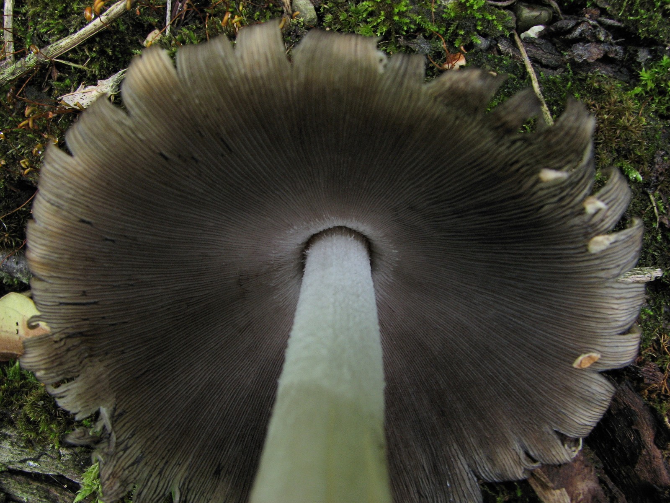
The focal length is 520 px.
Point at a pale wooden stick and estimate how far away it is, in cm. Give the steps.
Pixel: (533, 80)
Edge pixels: (514, 30), (551, 125)
Span in the image = √((551 - 514)² + (125 - 30)²) = 102 px
Actual span ≈ 1.8 cm
Distance = focal length · actual span / span in the image = 520 · 1.8 / 102 = 9.2 cm
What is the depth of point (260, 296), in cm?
9.2
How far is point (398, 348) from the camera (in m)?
0.092
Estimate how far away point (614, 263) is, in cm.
7.0
